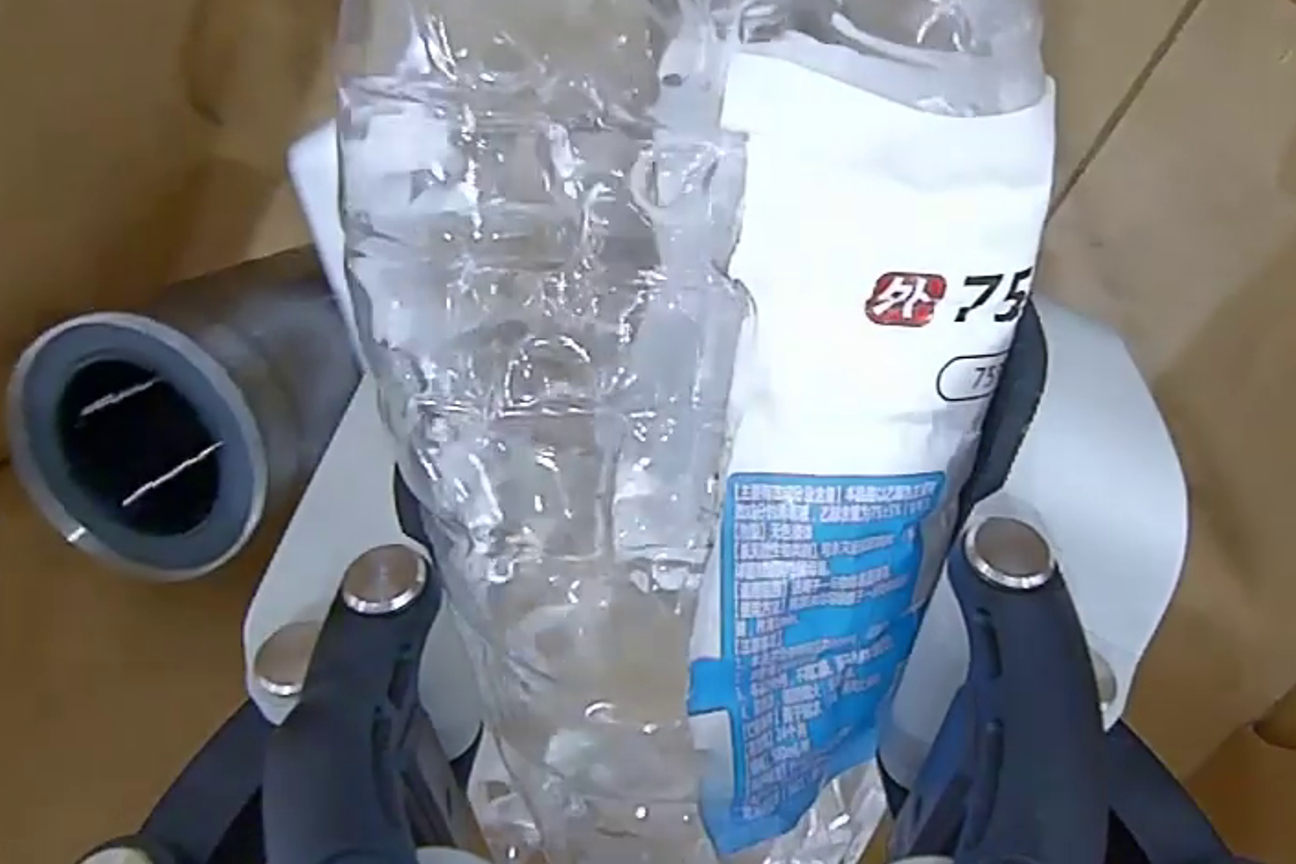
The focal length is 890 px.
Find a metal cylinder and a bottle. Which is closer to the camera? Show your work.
Metal cylinder: at (219, 357), depth ≈ 15.9 cm
Bottle: at (701, 107), depth ≈ 7.7 cm
Depths: 7.7 < 15.9
Answer: bottle
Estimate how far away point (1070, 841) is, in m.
0.063
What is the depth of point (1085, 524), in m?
0.088
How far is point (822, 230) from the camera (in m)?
0.080
